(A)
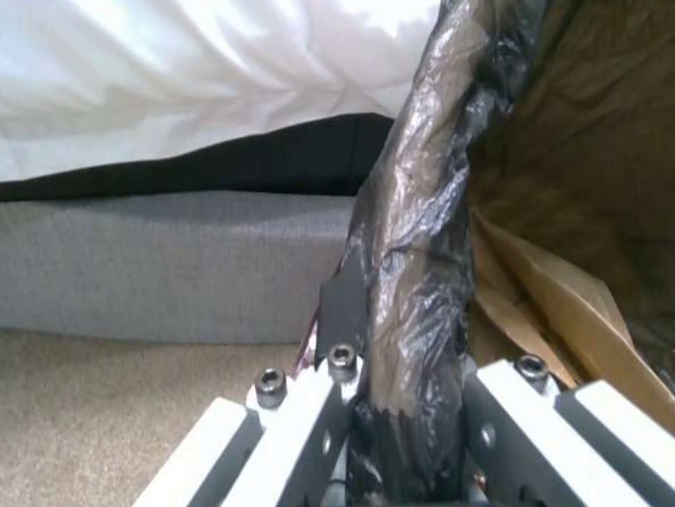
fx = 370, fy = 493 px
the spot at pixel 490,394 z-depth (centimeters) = 9
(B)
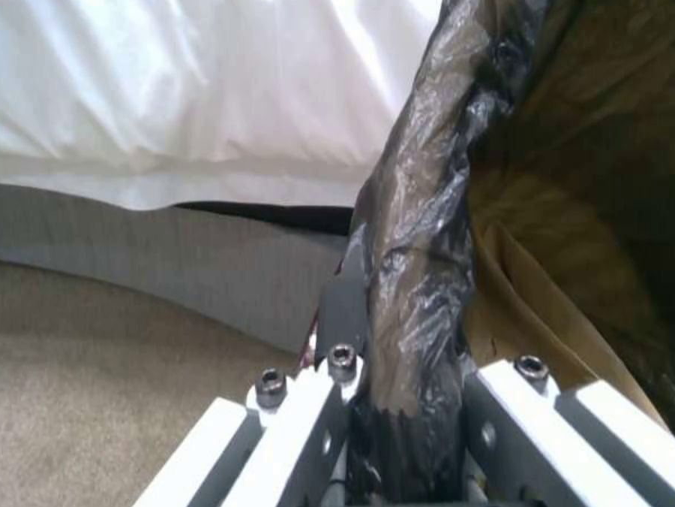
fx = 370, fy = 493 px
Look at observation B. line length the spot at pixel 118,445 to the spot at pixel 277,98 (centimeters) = 40
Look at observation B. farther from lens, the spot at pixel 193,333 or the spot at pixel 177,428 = spot at pixel 193,333
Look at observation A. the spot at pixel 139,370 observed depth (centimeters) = 49
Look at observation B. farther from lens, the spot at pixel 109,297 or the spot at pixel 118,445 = spot at pixel 109,297
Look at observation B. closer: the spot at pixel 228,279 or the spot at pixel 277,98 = spot at pixel 277,98
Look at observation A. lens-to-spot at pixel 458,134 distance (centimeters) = 11
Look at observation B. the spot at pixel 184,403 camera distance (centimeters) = 51
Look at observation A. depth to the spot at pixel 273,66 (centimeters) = 25
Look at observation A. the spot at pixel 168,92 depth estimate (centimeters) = 24
